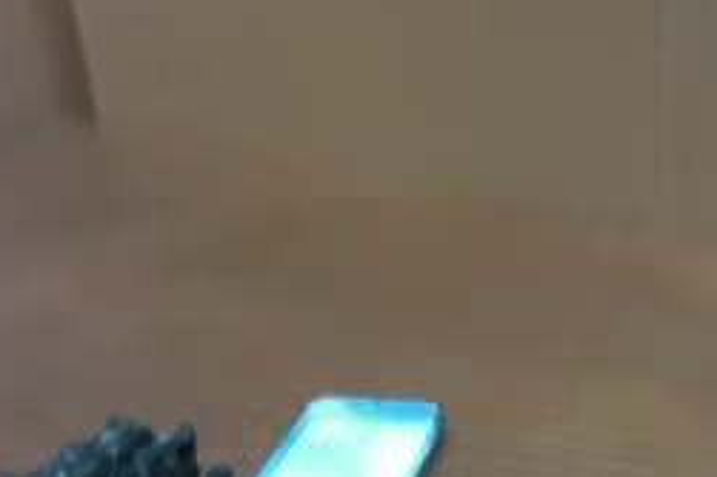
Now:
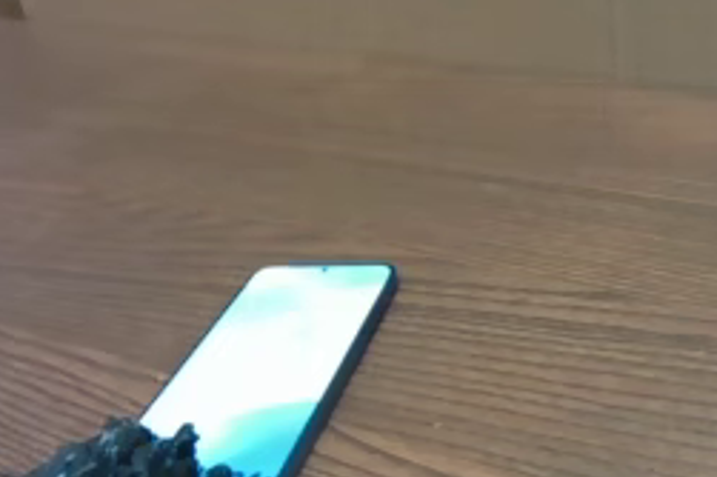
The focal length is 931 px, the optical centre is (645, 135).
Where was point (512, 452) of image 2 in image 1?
out of view
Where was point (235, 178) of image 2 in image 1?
[291, 307]
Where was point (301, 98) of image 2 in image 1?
[354, 225]
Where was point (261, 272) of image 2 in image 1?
[313, 405]
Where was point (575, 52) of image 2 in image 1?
[618, 197]
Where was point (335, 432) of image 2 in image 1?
out of view
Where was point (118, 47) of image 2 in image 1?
[181, 158]
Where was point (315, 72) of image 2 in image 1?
[368, 198]
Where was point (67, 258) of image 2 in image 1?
[131, 382]
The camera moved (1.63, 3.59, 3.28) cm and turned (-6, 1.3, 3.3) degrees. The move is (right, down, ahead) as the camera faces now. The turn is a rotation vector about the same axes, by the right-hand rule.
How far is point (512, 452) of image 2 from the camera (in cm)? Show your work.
Match in image 1: out of view, so can't triangulate
Depth ≈ 35.8 cm
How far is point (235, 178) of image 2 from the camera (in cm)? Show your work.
Match in image 1: (291, 307)
Lens distortion: small
With the camera's turn undone = (291, 307) rotated by (6, -1.3, -3.3) degrees = (280, 229)
Disparity in y = 229 - 178 = 51 px
Pixels from centre = 229 - 135 = 94 px
Depth = (focal length · move down - pixels from centre · move ahead) / disparity = (931 · 3.59 - 94 · 3.28) / 51 = (3342.29 - 308.32) / 51 = 3033.97 / 51 = 59.5 cm
